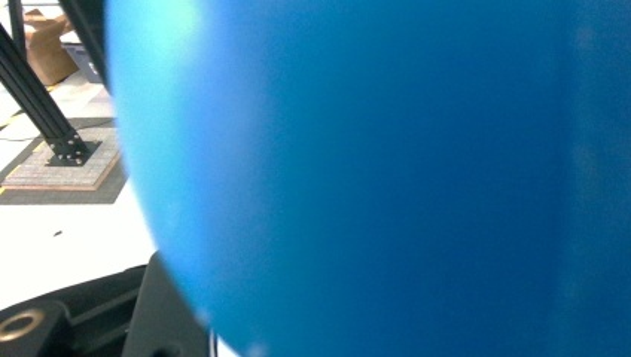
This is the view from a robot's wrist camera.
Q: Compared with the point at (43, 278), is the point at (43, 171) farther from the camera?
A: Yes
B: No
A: A
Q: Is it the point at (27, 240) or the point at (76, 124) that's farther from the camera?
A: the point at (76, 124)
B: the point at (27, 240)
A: A
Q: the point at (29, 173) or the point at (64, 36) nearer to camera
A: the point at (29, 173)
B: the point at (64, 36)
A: A
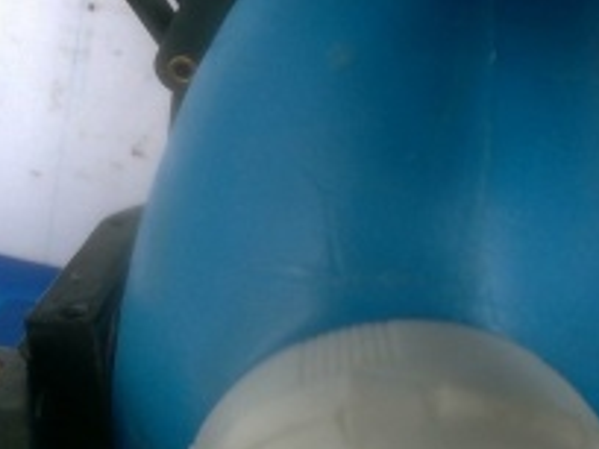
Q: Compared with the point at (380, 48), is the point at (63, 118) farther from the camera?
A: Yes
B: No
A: A
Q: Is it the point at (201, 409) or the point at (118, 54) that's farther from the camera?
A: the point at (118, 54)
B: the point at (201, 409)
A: A
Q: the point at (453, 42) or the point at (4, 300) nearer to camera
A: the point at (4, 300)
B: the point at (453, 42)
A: B
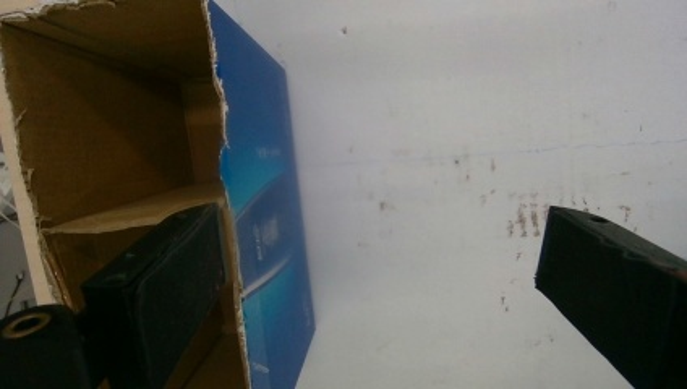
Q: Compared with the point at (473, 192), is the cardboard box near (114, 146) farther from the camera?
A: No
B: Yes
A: A
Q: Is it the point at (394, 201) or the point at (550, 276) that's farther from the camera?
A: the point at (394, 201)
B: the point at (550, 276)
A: A
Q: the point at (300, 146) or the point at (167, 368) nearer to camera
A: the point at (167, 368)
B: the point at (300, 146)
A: A
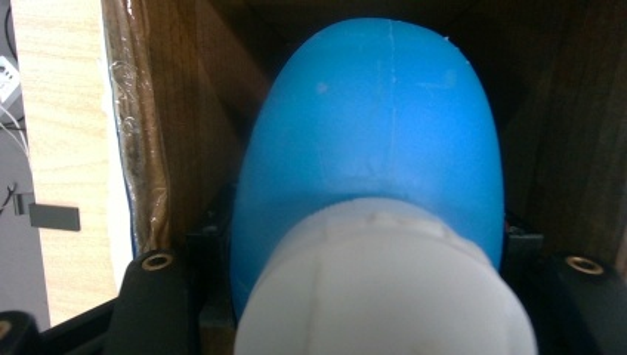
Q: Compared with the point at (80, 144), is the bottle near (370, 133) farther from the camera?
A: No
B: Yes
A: A
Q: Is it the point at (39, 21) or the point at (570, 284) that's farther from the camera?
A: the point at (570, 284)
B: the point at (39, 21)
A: B
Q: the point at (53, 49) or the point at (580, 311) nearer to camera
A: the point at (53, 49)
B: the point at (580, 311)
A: B
